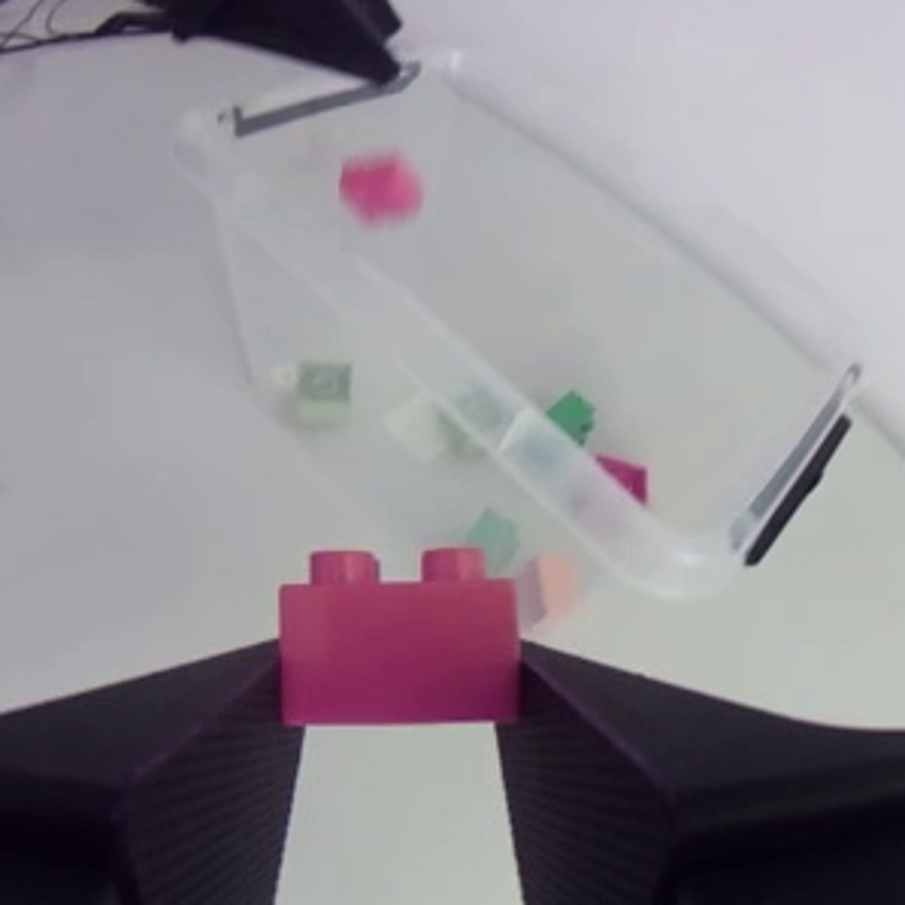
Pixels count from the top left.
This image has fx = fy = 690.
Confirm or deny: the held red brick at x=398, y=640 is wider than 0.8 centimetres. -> yes
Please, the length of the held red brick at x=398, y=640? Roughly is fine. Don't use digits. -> three centimetres
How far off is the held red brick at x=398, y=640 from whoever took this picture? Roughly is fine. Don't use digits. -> nine centimetres
